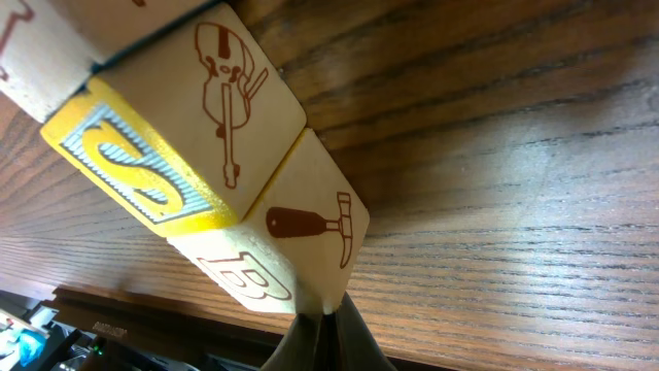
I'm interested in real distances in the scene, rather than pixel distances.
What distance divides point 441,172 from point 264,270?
0.043m

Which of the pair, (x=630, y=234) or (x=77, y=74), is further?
(x=630, y=234)

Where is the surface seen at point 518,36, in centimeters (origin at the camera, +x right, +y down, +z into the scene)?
(3.0, -2.3, 5.1)

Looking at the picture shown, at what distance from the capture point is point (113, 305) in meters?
0.274

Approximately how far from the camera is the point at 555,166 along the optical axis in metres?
0.063

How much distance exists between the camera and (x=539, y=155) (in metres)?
0.063

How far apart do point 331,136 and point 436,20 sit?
0.033 meters

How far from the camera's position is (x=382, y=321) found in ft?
0.439

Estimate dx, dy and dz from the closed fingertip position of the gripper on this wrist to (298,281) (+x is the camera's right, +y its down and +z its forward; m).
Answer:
(-0.006, -0.015, -0.027)

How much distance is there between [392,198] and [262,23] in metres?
0.050

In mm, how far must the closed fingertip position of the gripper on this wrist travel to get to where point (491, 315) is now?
54

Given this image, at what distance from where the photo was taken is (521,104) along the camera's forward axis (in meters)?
0.058

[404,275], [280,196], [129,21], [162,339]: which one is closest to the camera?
[129,21]

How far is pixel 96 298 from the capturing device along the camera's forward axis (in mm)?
292

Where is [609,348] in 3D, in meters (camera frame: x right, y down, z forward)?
(0.082, 0.048, 0.096)

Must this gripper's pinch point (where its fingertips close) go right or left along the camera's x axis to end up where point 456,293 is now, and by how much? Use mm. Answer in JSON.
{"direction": "right", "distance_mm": 40}

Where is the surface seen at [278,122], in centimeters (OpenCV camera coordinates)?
(-1.0, -1.2, 6.7)

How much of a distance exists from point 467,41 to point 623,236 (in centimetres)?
5.4

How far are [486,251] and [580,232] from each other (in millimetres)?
21

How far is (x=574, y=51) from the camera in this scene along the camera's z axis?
50 mm

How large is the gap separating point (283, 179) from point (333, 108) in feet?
0.063

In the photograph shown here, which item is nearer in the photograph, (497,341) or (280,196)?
(280,196)

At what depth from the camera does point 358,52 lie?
0.202 feet

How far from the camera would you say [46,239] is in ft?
0.738

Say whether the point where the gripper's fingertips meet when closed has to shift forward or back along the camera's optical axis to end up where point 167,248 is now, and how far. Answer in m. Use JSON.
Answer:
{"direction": "forward", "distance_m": 0.066}

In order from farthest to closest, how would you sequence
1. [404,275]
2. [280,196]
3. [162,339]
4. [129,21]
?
[162,339] → [404,275] → [280,196] → [129,21]

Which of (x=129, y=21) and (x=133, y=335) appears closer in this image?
(x=129, y=21)
